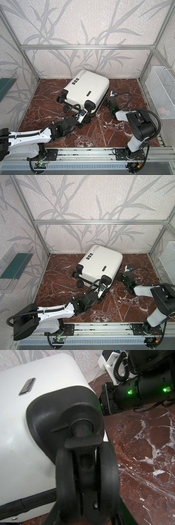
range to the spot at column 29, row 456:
4.2 inches
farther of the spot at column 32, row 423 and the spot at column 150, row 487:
the spot at column 150, row 487
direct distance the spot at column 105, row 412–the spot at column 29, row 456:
7.2 inches
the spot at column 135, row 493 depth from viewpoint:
8.6 inches
